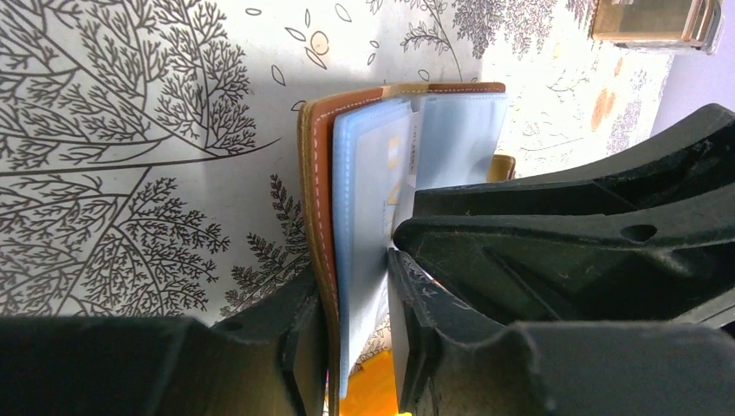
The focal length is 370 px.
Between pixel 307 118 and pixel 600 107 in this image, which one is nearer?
pixel 307 118

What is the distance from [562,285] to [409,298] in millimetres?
65

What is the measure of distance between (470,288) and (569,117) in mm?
248

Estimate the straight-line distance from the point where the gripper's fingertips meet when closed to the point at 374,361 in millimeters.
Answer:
76

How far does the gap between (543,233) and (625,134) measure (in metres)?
0.49

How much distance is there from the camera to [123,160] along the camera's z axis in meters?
0.09

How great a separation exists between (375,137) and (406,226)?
40mm

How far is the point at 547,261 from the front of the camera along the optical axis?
123 mm

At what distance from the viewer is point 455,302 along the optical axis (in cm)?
9.1

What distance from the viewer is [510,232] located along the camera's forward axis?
4.89 inches

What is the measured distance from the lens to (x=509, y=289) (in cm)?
13.4

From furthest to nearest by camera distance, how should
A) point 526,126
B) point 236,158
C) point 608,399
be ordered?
point 526,126
point 236,158
point 608,399

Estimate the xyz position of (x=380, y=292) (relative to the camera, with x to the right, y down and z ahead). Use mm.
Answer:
(5, 33, 151)

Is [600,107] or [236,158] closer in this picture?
[236,158]

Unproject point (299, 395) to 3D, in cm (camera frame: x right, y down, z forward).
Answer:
(-1.3, 3.4, 7.0)

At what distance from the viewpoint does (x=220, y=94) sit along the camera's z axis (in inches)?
4.08

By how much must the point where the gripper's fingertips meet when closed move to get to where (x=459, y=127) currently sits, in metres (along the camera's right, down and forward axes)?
(0.044, -0.057, 0.021)

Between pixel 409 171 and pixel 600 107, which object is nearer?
pixel 409 171

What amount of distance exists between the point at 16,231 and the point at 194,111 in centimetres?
4.8

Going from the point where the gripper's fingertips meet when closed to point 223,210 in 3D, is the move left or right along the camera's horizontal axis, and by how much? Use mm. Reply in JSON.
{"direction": "left", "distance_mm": 43}

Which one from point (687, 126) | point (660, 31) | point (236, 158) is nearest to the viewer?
point (236, 158)

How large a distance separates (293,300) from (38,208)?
0.197 ft

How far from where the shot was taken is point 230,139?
109 mm

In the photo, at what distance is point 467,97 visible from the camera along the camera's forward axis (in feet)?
0.55

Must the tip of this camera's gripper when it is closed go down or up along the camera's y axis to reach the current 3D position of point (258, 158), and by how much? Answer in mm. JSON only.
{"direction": "up", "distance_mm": 36}

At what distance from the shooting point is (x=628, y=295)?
0.388 ft

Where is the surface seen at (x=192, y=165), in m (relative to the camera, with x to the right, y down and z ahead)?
(-0.049, -0.013, 0.103)
